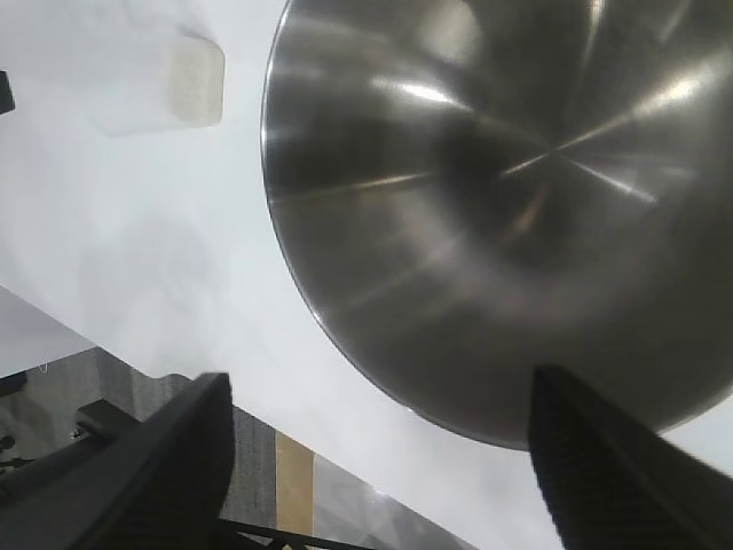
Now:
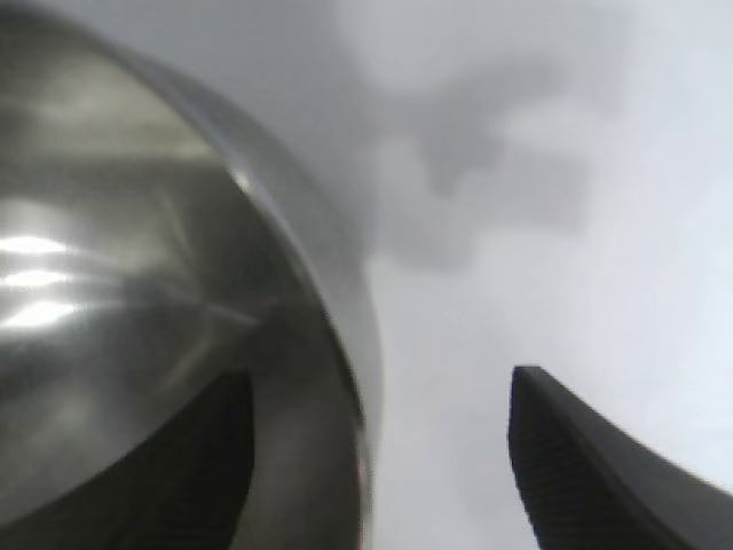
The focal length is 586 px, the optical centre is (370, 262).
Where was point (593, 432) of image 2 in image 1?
on the gripper
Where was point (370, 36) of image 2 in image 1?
out of view
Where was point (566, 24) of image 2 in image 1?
out of view
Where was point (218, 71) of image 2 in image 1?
out of view
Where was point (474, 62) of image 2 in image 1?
out of view
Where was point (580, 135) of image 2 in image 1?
out of view
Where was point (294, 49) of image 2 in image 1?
out of view
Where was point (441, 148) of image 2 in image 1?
out of view
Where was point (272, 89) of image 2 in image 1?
out of view
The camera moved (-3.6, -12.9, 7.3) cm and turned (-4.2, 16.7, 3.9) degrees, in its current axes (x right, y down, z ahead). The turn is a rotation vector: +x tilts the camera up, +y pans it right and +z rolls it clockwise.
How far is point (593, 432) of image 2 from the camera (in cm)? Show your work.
Match in image 1: it moves with the camera, so can't triangulate
Depth ≈ 9.1 cm
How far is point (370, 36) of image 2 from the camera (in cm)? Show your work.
Match in image 1: out of view, so can't triangulate
Depth ≈ 19.4 cm
